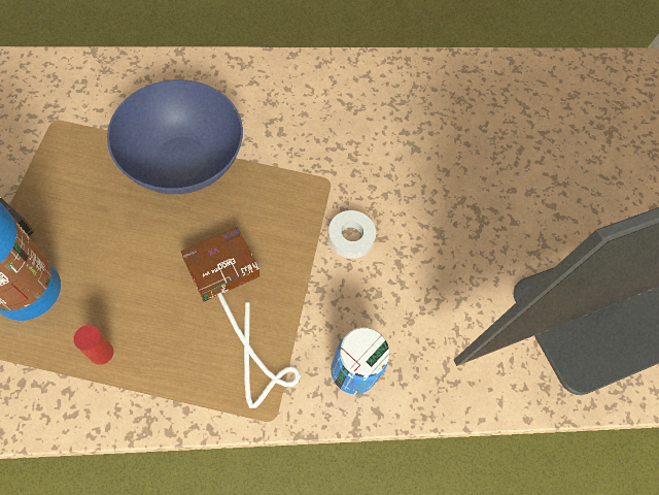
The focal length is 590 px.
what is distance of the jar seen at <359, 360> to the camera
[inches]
Maybe 26.6 in.
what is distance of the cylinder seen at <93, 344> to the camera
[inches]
Maybe 27.1 in.
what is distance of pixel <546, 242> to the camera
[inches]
Maybe 34.7 in.
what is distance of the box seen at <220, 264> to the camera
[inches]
Maybe 31.0 in.
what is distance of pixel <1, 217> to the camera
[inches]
Maybe 23.9 in.
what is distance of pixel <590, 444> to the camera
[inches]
Maybe 65.5 in.
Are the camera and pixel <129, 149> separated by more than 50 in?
nope
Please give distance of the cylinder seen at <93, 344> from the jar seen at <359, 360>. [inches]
The distance is about 12.3 in.
